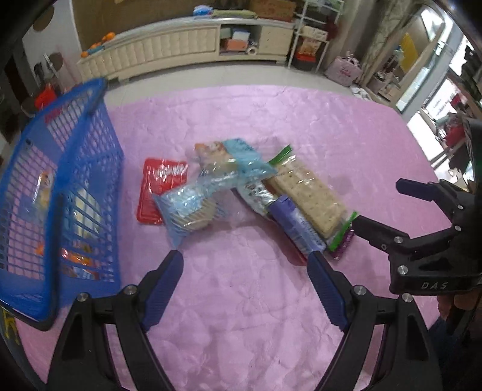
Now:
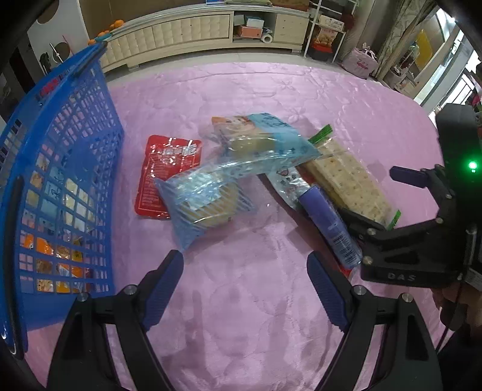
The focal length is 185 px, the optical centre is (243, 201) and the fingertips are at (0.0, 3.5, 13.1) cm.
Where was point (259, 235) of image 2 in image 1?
[233, 235]
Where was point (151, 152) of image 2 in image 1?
[148, 173]
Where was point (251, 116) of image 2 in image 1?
[225, 142]
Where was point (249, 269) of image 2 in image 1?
[226, 261]
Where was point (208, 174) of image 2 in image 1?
[192, 190]
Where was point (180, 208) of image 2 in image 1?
[173, 216]
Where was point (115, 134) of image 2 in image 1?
[116, 155]
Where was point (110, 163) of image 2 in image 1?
[114, 180]
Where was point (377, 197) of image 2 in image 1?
[332, 202]
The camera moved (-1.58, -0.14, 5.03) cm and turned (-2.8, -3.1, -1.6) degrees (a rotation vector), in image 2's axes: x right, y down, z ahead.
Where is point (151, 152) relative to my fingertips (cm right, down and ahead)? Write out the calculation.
Match in image 1: (148, 173)
Lens distortion: large, but it mostly cancels out here
Corrected for the turn = (148, 173) rotated by (2.8, 3.1, 1.6) degrees = (160, 162)
Parallax in y = 162 - 152 = 10 px
Pixels from centre = 162 - 201 = -39 px
Depth = (focal length · move down - pixels from centre · move ahead) / parallax = (185 · (-0.14) - (-39) · 5.03) / 10 = (-25.9 - (-196.17)) / 10 = 170.27 / 10 = 17.0 cm
Right of the camera ≈ -9.5 cm
Down from the camera ≈ -5.1 cm
Offset = (right, down, depth) - fingertips = (-9.5, -5.1, 17.0) - (0.0, 3.5, 13.1) = (-9.5, -8.6, 3.9) cm
If I closed now, would that point be between the fingertips? no
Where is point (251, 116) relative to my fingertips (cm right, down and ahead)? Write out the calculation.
Match in image 1: (225, 142)
Lens distortion: too large to triangulate
Depth ≈ 16.9 cm
Right of the camera ≈ 0.7 cm
Down from the camera ≈ -8.4 cm
Offset = (right, down, depth) - fingertips = (0.7, -8.4, 16.9) - (0.0, 3.5, 13.1) = (0.7, -11.9, 3.8) cm
If I closed now, would that point be between the fingertips? no
